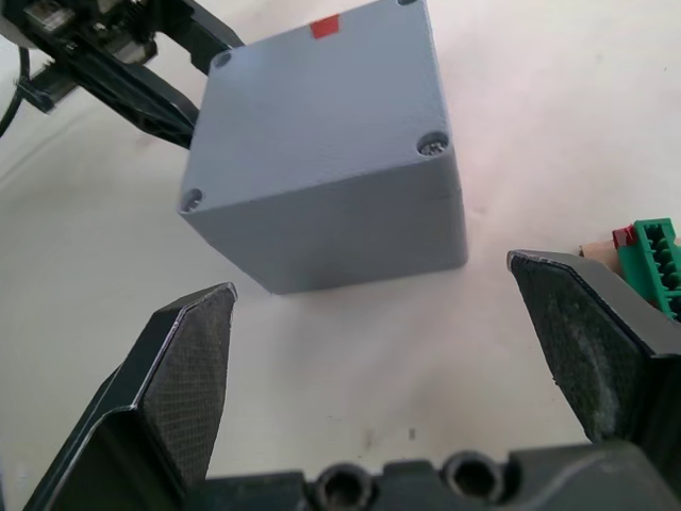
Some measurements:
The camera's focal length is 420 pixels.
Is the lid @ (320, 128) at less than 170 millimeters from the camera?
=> Yes
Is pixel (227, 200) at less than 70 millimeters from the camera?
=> No
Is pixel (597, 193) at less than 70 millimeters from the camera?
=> No
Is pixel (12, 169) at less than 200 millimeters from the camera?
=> No
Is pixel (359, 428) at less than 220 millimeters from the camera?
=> Yes
